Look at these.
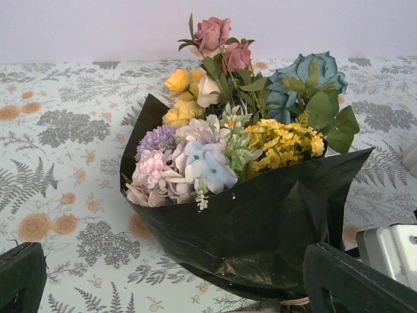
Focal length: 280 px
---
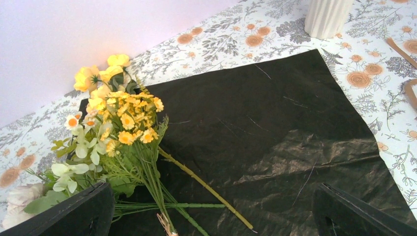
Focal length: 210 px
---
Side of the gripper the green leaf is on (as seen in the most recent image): left
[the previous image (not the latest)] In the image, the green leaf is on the right.
